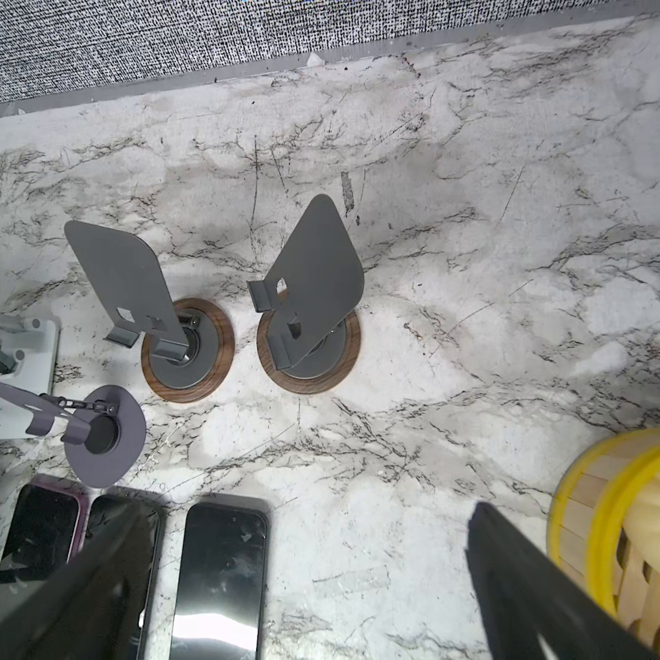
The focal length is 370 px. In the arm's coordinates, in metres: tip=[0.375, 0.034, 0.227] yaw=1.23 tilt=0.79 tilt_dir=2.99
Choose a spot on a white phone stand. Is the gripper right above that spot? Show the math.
White phone stand: at (40, 355)
Spot straight below the gripper: (359, 473)
Error right in the picture ≈ -0.323 m
Error up in the picture ≈ 0.102 m
Picture right, in the arm's axes = (cos(yaw), sin(yaw)) = (cos(1.23), sin(1.23)) = (0.334, 0.942)
Picture up, in the arm's axes = (-sin(yaw), cos(yaw)) = (-0.942, 0.334)
Move = error right * picture right + error up * picture up = -0.323 * (0.334, 0.942) + 0.102 * (-0.942, 0.334) = (-0.204, -0.270) m
Target = tip + move = (0.375, 0.034) + (-0.204, -0.270) = (0.171, -0.236) m
Length of the move = sqrt((-0.204)^2 + (-0.270)^2) = 0.338 m
Lined up (within 0.02 m)? 0.338 >= 0.02, so no
